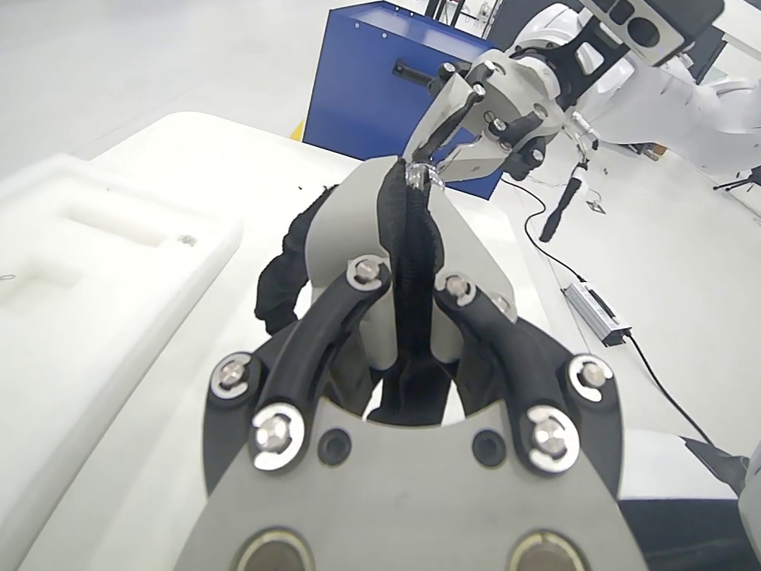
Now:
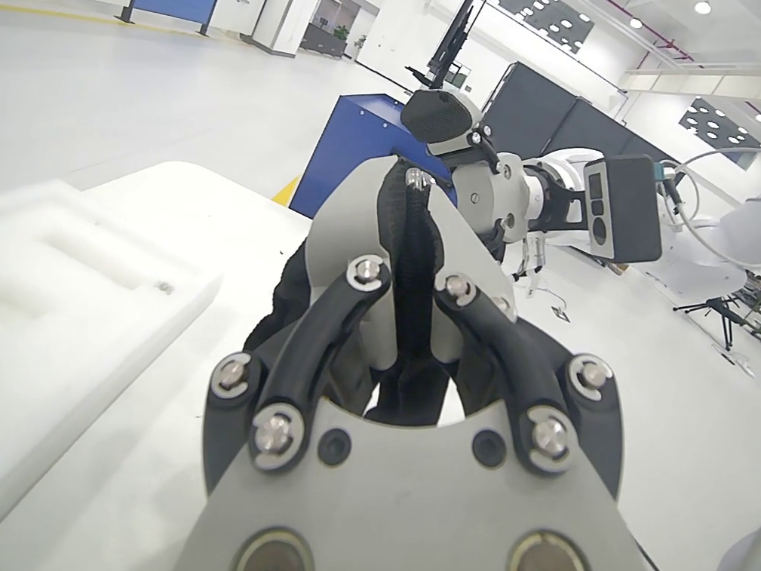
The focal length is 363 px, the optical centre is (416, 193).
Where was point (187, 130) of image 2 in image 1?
[194, 78]
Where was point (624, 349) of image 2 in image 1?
[660, 235]
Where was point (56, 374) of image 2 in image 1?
[96, 338]
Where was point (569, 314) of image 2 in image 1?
[605, 206]
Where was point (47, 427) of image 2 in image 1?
[95, 388]
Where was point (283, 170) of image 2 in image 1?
[297, 103]
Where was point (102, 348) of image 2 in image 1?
[135, 306]
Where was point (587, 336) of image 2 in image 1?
[624, 226]
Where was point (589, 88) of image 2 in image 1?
out of view
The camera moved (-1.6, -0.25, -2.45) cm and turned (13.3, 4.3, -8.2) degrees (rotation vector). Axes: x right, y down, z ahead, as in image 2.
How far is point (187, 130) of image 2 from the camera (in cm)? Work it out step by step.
In image 1: (194, 78)
Lens distortion: small
Corrected for the turn = (194, 78) rotated by (-13.3, -4.3, 8.2) degrees = (181, 131)
Shift in x = 181 − 187 = -6 px, too small to triangulate
Estimated depth ≈ 210.3 cm
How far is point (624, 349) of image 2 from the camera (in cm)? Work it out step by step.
In image 1: (660, 235)
Lens distortion: small
Corrected for the turn = (660, 235) rotated by (-13.3, -4.3, 8.2) degrees = (622, 354)
Shift in y = 354 − 349 = 5 px, too small to triangulate
Estimated depth ≈ 257.9 cm
